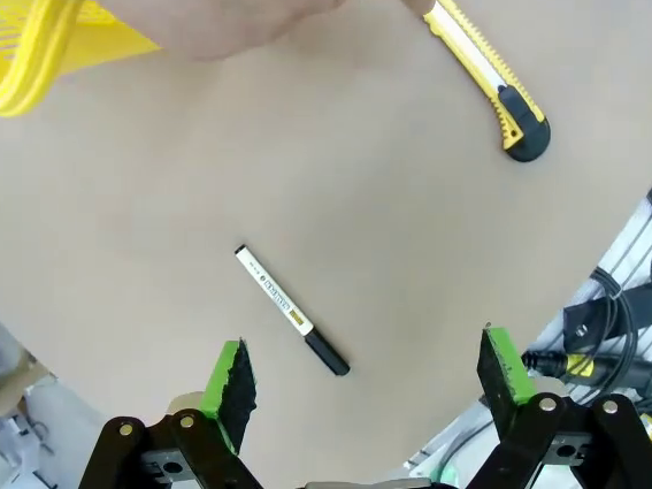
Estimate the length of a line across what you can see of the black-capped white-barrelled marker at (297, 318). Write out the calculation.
Physical size: about 13.9 cm
Edge pixels: (237, 248), (346, 375)
Size in pixels = sqrt((346 - 237)^2 + (375 - 248)^2) = 167 px
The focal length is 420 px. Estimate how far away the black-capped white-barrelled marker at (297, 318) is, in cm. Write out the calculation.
Distance = focal length * physical size / size in pixels = 420 * 13.9 / 167 = 35.0 cm
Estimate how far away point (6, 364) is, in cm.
177.1
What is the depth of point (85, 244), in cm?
34.3
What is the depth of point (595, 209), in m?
0.28
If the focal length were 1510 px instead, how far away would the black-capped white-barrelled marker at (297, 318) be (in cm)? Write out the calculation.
Distance = focal length * physical size / size in pixels = 1510 * 13.9 / 167 = 125.7 cm
